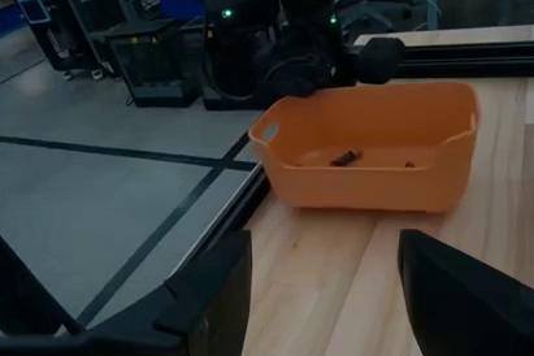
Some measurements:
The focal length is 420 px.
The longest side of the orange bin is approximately 7 in.
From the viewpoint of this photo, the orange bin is 17 in away.
